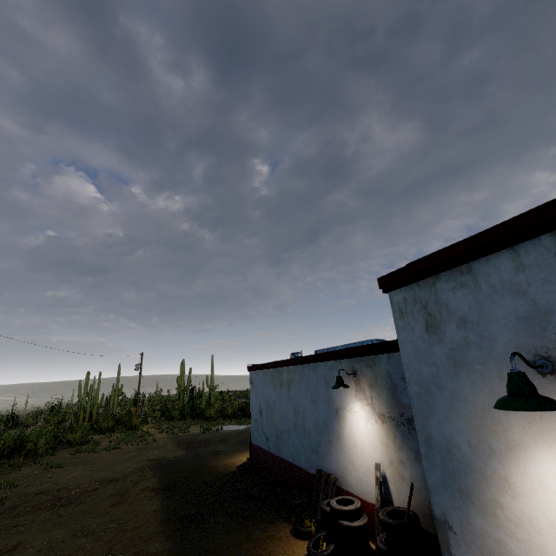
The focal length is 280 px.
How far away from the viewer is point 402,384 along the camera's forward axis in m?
5.84

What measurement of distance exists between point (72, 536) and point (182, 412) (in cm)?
3089

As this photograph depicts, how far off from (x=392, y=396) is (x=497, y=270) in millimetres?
4039

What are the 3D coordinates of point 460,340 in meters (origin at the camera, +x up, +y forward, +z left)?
(-0.75, 3.30, -2.17)

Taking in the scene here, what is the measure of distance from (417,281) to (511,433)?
6.23ft

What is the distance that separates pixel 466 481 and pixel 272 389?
8983mm

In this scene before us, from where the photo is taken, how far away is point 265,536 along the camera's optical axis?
683cm

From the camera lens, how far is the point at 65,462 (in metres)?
17.2

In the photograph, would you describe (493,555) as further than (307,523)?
No

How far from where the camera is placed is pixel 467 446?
3.14 m

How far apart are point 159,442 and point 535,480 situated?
2537 centimetres

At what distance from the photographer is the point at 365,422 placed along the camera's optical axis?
670cm

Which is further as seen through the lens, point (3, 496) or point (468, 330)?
point (3, 496)

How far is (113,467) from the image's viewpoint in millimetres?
14820

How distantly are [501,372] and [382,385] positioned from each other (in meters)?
3.71

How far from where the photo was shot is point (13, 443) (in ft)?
62.4

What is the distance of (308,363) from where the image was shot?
906 centimetres

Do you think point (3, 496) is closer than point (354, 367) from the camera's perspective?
No

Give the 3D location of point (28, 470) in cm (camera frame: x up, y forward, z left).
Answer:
(-1111, 1605, 1442)

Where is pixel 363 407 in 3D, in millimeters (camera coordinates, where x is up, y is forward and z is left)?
(-3152, 6793, -2091)

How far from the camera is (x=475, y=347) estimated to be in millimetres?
3150

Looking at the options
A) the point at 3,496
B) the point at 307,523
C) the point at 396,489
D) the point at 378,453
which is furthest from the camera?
the point at 3,496

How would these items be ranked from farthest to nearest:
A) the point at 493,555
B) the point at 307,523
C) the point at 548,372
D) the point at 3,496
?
the point at 3,496 > the point at 307,523 > the point at 493,555 > the point at 548,372
